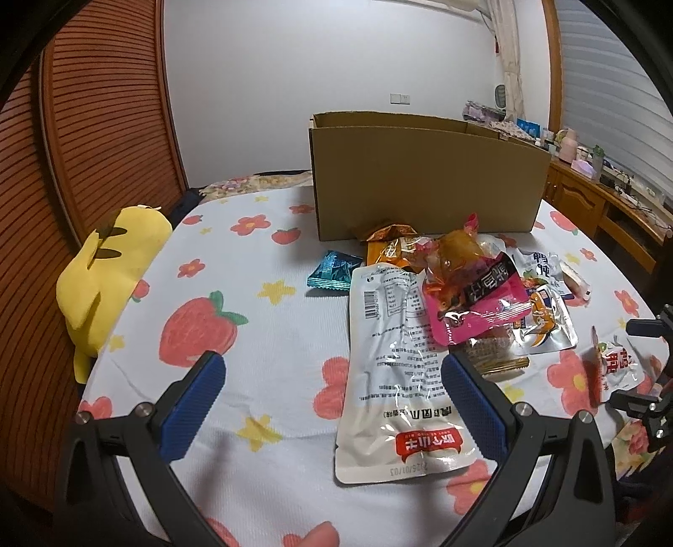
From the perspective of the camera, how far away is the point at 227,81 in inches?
55.35

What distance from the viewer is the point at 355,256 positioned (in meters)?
0.246

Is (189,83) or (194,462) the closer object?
(194,462)

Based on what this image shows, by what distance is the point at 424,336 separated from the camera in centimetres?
15.5

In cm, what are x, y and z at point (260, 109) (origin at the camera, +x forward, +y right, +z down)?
(160.8, -56.2, -130.1)

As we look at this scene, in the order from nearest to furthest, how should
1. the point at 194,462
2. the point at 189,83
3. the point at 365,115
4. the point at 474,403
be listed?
the point at 474,403, the point at 194,462, the point at 365,115, the point at 189,83

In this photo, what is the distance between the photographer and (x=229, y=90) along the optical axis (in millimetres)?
1454

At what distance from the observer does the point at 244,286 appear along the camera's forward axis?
22.6cm

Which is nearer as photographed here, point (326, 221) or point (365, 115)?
point (326, 221)

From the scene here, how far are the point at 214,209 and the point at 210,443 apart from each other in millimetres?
353

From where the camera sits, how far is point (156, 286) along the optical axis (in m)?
0.231

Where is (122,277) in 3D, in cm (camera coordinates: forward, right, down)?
(42.1, -45.8, -0.5)

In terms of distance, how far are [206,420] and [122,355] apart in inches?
4.35

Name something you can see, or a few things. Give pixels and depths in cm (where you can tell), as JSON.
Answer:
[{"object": "pink packet", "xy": [475, 303], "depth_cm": 15.8}, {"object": "yellow plush toy", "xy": [109, 269]}, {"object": "teal packet", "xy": [332, 276], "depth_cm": 21.6}, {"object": "long white pouch", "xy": [400, 370], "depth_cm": 13.8}, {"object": "open cardboard box", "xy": [425, 177], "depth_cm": 23.2}]

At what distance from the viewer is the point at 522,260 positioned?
0.743 ft

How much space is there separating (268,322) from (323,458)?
109 millimetres

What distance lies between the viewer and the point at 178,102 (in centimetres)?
141.5

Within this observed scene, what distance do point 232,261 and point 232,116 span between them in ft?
6.414
